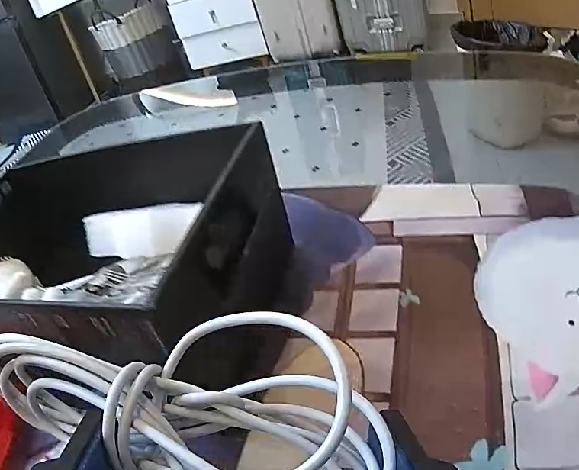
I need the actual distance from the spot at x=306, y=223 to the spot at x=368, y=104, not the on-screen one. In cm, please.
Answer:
18.8 cm.
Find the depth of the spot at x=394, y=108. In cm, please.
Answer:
38.9 cm.
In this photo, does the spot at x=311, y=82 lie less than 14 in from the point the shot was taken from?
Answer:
No.
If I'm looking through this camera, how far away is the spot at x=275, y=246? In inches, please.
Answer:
8.7 in.
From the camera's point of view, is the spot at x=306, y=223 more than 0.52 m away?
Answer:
No.
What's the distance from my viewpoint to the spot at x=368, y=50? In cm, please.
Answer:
173.3 cm.
